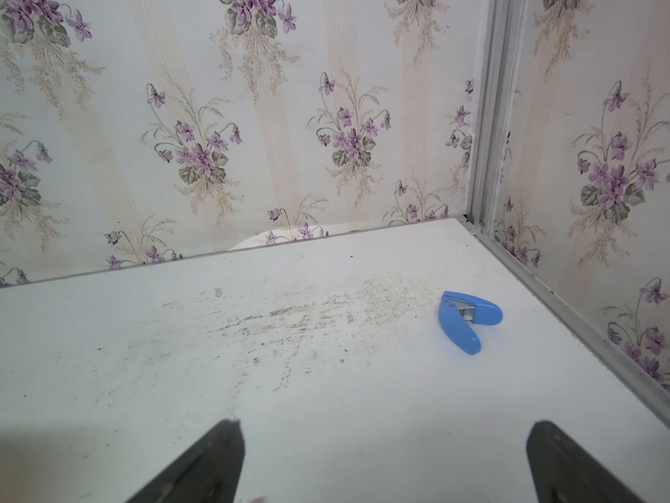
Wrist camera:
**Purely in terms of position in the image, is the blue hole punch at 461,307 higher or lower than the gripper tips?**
Higher.

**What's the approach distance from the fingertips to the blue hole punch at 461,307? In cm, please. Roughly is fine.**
19 centimetres.

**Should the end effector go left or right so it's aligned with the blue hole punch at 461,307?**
Right.

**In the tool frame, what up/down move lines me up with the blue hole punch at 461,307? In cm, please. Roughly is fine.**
8 centimetres down.

